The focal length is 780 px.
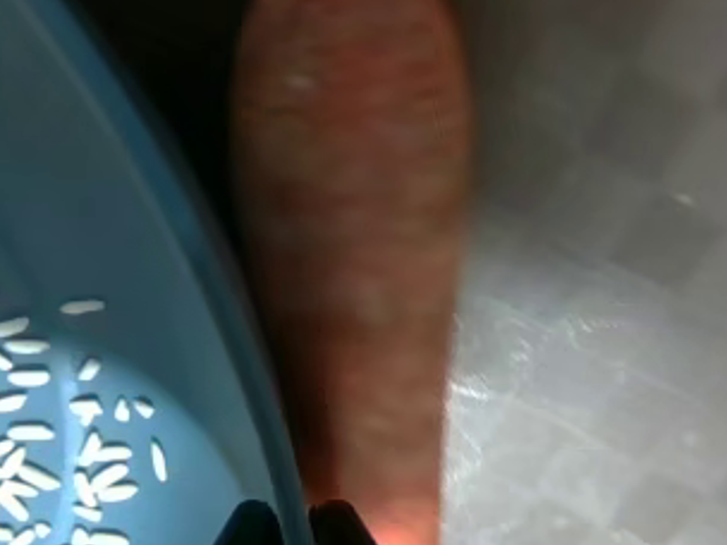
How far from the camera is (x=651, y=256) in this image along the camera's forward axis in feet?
0.37

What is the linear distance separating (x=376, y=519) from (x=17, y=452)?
5.3cm

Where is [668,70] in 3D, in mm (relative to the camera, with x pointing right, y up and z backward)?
(39, 26, -104)

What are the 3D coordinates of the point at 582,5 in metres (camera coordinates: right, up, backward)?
(0.027, 0.034, -0.101)

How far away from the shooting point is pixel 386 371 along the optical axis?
9.4 cm

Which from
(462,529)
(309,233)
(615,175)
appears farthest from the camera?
(462,529)

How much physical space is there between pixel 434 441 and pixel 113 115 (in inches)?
2.32

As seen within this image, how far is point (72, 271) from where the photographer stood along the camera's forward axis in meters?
0.10

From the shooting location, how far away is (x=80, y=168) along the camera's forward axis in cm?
9.7

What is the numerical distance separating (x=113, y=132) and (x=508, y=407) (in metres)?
0.07

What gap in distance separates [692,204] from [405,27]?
0.05 metres

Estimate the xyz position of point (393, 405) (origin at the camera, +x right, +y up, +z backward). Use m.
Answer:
(0.003, -0.016, -0.097)

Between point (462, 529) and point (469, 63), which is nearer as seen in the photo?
point (469, 63)

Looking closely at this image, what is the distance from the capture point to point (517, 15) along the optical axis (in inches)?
3.99

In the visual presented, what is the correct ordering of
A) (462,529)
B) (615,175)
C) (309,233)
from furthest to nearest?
1. (462,529)
2. (615,175)
3. (309,233)

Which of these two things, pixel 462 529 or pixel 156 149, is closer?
pixel 156 149

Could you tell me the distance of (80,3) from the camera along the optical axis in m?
0.10

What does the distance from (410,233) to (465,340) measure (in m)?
0.03

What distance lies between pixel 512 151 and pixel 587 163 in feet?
0.03

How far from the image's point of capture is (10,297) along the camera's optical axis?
0.333 ft

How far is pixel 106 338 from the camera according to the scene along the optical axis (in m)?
0.10

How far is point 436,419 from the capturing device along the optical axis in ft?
0.34
